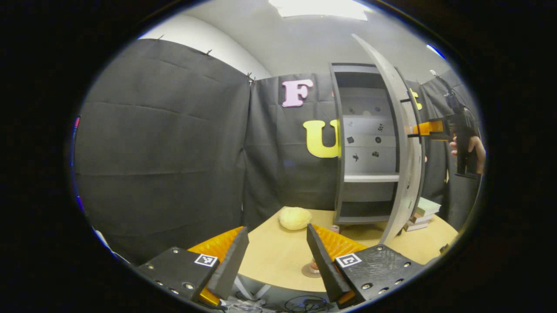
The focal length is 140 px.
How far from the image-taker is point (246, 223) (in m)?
1.145

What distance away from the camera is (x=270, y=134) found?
117.9 cm

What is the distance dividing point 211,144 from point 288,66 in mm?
2510

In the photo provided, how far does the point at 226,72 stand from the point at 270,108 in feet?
1.903

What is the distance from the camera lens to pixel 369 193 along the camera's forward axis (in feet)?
2.383

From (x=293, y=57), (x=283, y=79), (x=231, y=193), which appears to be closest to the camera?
(x=231, y=193)

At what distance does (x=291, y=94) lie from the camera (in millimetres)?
1176

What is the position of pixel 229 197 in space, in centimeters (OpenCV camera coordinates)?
(-38.5, 34.1, 103.5)

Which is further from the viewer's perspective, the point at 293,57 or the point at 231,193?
the point at 293,57

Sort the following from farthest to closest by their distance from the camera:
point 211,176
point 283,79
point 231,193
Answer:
1. point 283,79
2. point 231,193
3. point 211,176

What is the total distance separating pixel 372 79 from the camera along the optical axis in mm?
570

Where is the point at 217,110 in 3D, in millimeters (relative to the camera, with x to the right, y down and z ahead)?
(-464, -434, 945)

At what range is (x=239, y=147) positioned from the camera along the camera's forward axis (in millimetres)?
1157

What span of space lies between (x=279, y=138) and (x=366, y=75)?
2.810 ft

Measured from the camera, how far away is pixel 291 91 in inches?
46.42

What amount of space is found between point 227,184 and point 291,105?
93.2 cm

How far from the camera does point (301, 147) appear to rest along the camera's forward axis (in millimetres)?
1077

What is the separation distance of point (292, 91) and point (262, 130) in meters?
0.519

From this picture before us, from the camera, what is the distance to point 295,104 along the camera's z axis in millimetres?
1153

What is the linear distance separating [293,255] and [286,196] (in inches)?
25.40

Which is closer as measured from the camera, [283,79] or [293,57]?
[283,79]

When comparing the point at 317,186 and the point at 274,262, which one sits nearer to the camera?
the point at 274,262

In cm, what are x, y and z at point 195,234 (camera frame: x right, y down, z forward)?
(-58.5, 60.5, 72.0)
